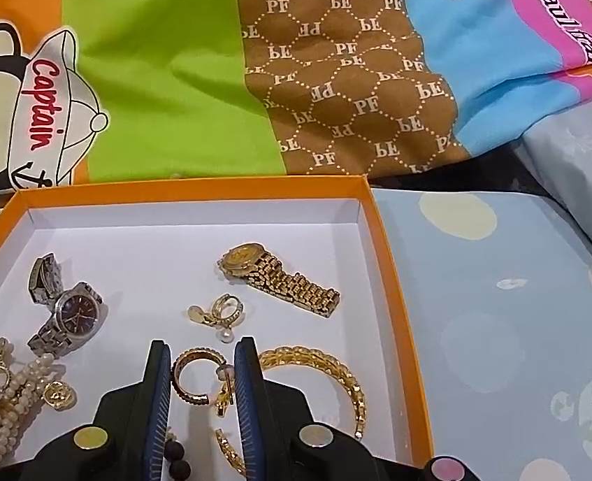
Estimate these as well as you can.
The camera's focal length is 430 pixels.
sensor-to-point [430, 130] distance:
11 inches
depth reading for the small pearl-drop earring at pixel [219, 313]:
8 inches
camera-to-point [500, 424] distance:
6 inches
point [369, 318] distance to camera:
8 inches
